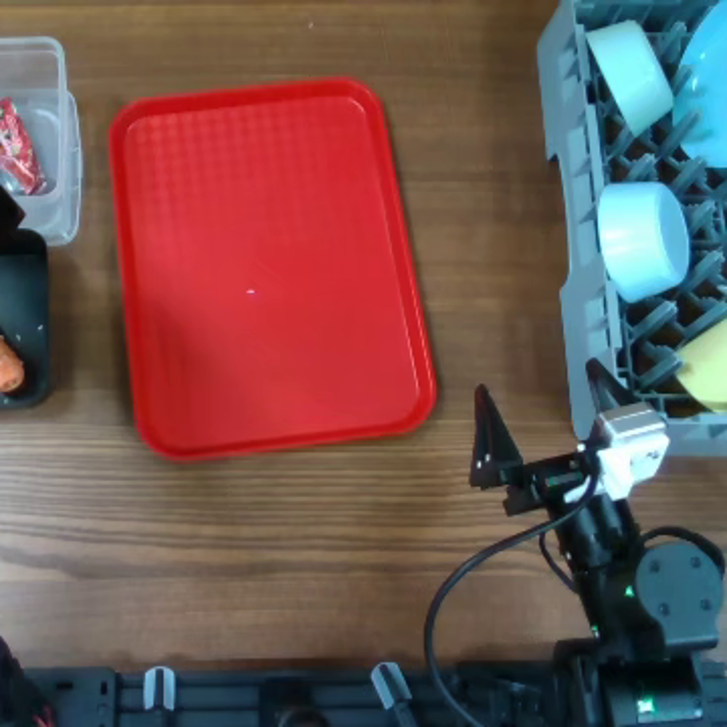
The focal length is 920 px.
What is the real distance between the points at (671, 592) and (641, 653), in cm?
5.4
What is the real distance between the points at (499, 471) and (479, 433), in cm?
5.9
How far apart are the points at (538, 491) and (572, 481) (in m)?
0.03
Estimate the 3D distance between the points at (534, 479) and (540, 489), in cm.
0.8
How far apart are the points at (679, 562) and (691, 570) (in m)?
0.009
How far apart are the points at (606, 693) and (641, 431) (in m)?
0.20
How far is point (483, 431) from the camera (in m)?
0.73
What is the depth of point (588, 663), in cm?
64.8
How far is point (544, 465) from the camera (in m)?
0.68
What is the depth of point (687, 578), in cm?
58.9
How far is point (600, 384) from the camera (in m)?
0.75
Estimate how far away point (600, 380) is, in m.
0.74
